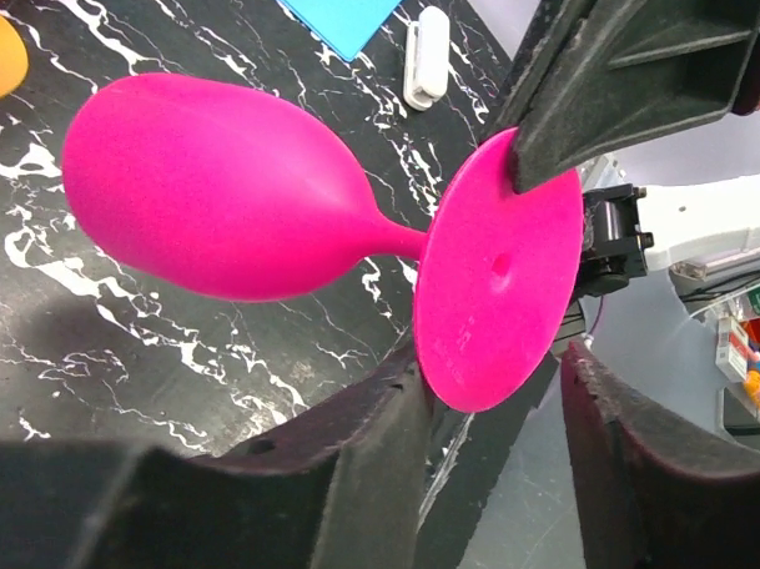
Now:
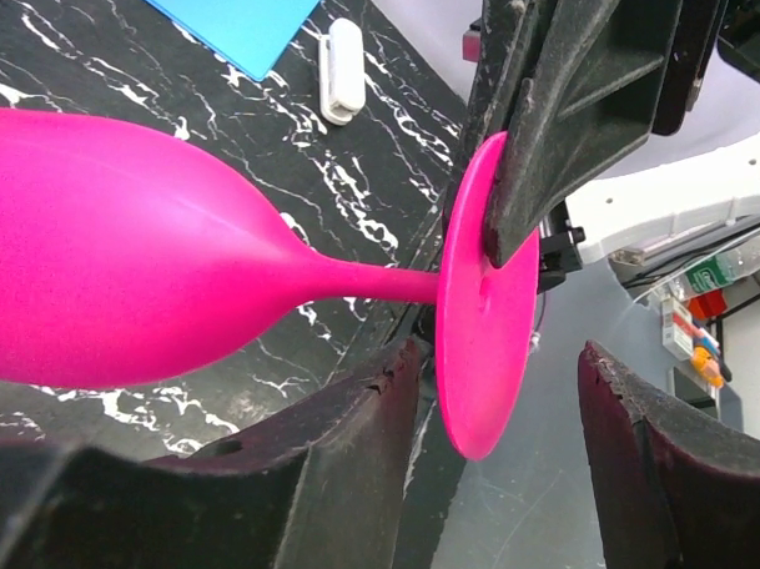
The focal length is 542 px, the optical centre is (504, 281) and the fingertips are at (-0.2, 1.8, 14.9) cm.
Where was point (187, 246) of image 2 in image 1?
[278, 193]
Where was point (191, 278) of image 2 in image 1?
[281, 221]
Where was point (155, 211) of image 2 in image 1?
[255, 162]
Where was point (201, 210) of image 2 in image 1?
[292, 165]
